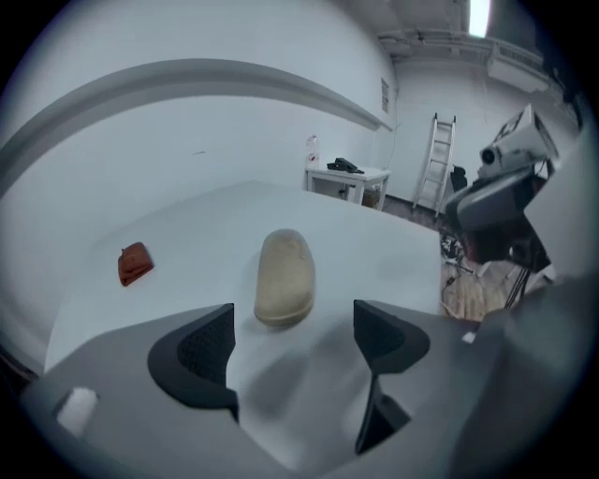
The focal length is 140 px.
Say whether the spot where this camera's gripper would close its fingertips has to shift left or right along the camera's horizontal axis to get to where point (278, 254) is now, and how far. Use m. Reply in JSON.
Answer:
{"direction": "left", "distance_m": 0.033}

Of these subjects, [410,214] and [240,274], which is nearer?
[240,274]

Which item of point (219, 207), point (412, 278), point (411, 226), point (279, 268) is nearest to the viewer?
point (279, 268)

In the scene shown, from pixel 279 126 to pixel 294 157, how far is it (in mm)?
276

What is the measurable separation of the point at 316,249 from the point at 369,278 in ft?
0.374

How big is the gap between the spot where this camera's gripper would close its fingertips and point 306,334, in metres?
0.071

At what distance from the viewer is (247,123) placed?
0.721 metres

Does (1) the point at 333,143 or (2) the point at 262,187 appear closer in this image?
(2) the point at 262,187

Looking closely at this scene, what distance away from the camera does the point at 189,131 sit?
1.713 feet

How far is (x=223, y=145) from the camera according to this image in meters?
0.688

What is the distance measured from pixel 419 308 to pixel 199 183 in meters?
1.010

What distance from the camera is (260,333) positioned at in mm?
149

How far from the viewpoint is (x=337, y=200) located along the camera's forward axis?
0.509 m

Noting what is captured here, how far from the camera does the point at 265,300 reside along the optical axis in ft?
0.436

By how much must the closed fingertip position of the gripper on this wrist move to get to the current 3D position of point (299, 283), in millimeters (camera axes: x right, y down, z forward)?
(-7, -7, 34)

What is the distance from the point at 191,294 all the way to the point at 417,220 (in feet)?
9.202

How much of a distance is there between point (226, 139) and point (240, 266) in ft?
2.770

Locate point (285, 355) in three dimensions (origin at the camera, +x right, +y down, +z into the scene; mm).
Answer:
(-14, 128, 128)

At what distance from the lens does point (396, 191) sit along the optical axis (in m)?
2.596

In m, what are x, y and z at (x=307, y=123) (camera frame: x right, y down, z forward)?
(0.072, -0.986, 1.012)

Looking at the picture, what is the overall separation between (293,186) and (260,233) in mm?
975

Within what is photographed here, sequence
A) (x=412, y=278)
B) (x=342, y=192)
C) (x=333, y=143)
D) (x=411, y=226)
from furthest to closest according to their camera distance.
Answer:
(x=342, y=192) > (x=333, y=143) > (x=411, y=226) > (x=412, y=278)

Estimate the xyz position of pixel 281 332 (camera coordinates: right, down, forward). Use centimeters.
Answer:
(-2.1, 11.3, 15.1)

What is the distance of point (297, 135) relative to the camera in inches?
39.41

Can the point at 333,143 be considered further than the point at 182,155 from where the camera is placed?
Yes

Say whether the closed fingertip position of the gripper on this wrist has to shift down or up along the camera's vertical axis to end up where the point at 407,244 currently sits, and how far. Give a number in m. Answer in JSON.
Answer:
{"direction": "up", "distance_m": 0.040}

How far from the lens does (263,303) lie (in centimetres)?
13.2
